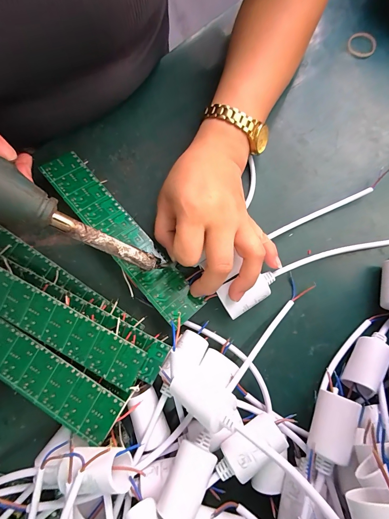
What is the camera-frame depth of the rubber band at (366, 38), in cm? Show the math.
Opposite edges: (346, 45), (376, 45)
Actual span across the line of sight ≈ 3.5 cm
Apparent span = 376 - 346 = 30 px
Focal length ≈ 280 px
Distance from the camera = focal length · actual span / apparent span = 280 · 3.5 / 30 = 32.7 cm
